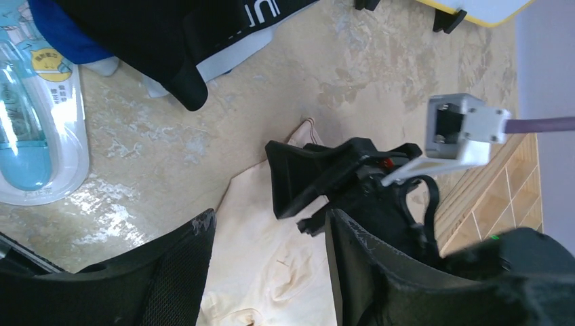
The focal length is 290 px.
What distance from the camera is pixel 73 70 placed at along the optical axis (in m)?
0.21

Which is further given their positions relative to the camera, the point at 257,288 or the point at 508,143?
the point at 508,143

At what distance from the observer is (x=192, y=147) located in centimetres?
27.0

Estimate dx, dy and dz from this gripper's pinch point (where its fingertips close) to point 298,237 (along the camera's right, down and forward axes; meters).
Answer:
(0.016, 0.066, 0.223)

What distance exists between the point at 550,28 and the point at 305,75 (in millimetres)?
476

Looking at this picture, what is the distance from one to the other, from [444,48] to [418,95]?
0.264 ft

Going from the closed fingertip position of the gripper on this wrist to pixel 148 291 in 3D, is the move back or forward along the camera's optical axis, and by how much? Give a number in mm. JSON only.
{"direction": "back", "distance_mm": 71}

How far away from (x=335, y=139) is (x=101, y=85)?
0.801ft

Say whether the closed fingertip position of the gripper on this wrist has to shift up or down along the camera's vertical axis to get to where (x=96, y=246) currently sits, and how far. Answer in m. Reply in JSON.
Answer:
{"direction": "down", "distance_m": 0.045}

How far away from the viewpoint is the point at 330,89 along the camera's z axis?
0.33m

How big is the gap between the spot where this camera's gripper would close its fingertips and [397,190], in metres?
0.10

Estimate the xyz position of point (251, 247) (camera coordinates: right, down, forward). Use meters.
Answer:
(-0.047, 0.094, 0.337)

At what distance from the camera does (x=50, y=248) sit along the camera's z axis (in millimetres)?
233

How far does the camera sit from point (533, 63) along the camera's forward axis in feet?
1.76

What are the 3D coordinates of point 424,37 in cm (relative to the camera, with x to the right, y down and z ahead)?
(17.9, -17.4, 39.2)

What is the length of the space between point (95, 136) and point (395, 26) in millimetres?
348

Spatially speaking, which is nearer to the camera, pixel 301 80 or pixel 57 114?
pixel 57 114

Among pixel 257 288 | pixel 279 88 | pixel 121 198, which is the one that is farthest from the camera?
pixel 257 288

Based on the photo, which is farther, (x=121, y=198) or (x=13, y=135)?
(x=121, y=198)

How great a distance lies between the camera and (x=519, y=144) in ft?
1.83

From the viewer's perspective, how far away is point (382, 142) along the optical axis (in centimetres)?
40.6

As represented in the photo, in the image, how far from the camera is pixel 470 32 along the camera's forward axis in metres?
0.44

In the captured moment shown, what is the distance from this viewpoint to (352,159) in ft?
0.63

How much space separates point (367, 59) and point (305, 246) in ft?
0.81

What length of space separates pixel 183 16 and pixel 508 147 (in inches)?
23.59

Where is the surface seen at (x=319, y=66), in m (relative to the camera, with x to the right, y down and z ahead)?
(0.030, -0.108, 0.317)

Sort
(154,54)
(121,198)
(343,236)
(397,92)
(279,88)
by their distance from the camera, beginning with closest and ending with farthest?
1. (343,236)
2. (154,54)
3. (121,198)
4. (279,88)
5. (397,92)
